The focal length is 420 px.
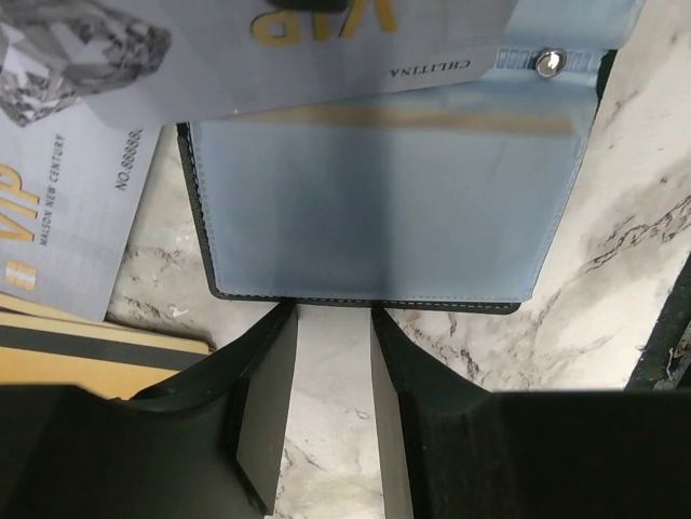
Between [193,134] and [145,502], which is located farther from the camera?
[193,134]

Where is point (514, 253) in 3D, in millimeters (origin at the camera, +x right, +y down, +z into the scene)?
(47, -3, 120)

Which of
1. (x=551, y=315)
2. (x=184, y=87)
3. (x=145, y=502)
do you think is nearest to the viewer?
(x=145, y=502)

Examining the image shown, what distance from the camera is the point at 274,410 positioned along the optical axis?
100mm

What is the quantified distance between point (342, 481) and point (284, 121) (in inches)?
7.97

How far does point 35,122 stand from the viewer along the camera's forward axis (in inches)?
4.11

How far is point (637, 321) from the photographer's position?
0.512 feet

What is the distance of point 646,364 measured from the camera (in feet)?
0.596

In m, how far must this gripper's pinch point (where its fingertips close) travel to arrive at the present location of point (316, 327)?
0.010

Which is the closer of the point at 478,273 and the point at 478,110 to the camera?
the point at 478,110

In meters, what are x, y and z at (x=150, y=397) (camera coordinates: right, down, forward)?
(-0.032, 0.022, 0.069)

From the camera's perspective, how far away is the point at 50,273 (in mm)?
135

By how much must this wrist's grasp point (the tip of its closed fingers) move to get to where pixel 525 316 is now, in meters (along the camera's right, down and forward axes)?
(0.071, 0.000, 0.005)

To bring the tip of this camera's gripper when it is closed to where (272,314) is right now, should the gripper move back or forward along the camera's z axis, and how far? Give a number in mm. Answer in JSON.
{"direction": "back", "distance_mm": 18}

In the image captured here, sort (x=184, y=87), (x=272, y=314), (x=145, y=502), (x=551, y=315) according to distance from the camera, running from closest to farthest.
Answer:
(x=145, y=502)
(x=184, y=87)
(x=272, y=314)
(x=551, y=315)

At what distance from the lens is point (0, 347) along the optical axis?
15.5 cm

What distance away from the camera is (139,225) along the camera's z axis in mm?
128

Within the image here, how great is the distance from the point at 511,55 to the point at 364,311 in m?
0.091

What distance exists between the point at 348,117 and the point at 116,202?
70 mm

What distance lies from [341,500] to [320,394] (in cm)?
10.5

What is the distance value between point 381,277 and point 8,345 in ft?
0.460

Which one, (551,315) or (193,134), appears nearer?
(193,134)

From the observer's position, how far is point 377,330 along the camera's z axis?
11.7cm

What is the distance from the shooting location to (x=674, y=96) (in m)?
0.106

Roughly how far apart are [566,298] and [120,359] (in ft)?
0.543

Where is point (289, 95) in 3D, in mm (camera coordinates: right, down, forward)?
(-13, -37, 93)

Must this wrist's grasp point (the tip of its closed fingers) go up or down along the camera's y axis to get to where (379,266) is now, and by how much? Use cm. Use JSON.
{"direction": "up", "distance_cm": 1.8}
